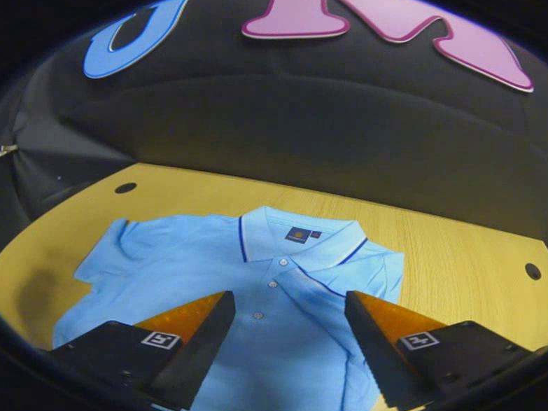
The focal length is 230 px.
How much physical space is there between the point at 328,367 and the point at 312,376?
0.018 meters

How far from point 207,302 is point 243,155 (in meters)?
0.343

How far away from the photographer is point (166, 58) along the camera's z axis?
28.7cm

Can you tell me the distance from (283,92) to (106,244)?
40.4 cm

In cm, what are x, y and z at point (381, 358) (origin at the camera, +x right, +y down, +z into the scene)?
(4.8, 8.0, 7.0)

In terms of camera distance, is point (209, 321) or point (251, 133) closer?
point (209, 321)

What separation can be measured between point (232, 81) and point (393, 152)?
0.283 meters

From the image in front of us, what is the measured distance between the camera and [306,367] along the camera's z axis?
152mm

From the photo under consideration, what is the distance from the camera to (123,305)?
0.678ft

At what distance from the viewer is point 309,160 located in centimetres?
37.4

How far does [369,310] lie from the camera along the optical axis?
0.360 feet

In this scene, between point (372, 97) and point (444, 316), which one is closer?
point (444, 316)

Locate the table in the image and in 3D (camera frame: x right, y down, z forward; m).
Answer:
(471, 266), at (0.311, 0.110, 0.238)

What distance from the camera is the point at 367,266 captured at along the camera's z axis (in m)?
0.255

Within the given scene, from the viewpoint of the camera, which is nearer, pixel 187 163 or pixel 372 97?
pixel 372 97

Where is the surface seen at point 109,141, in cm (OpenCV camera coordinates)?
(-44.6, -19.5, 45.7)

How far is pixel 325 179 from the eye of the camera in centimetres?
39.0

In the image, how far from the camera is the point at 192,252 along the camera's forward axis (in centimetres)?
28.8
